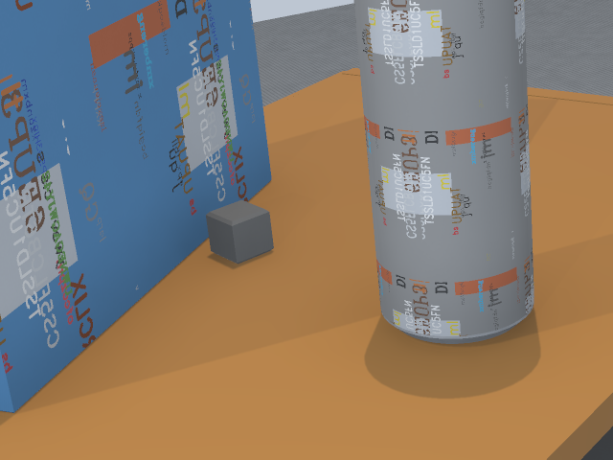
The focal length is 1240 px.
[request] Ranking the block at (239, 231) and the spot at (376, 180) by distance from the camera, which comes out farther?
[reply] block at (239, 231)
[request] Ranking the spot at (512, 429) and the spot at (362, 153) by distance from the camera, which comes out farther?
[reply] spot at (362, 153)
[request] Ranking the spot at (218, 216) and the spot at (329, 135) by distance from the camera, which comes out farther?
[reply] spot at (329, 135)
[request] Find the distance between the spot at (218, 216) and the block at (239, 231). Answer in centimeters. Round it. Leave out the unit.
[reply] 1
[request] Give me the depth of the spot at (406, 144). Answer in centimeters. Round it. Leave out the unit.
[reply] 38
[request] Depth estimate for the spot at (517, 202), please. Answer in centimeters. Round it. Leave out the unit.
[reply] 40
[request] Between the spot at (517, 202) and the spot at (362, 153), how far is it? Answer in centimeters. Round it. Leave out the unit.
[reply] 20
